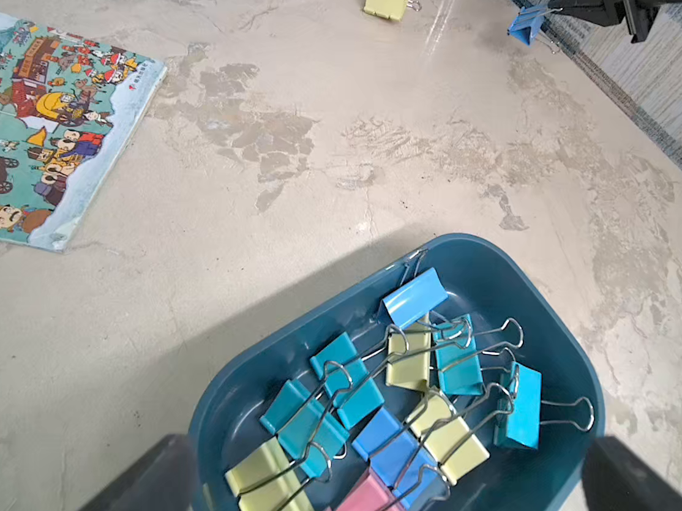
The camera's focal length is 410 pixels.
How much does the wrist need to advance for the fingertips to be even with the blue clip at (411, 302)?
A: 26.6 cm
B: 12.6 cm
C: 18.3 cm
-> C: 18.3 cm
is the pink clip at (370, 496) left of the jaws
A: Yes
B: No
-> A: Yes
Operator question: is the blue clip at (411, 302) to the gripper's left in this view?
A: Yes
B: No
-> B: No
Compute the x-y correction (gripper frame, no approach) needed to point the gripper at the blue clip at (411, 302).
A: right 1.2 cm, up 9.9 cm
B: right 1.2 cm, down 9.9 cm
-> B: right 1.2 cm, down 9.9 cm
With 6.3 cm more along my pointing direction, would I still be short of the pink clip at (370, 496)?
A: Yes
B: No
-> A: Yes
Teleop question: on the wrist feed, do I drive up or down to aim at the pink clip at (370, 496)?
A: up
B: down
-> B: down
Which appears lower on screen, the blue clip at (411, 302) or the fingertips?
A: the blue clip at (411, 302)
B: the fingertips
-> B: the fingertips
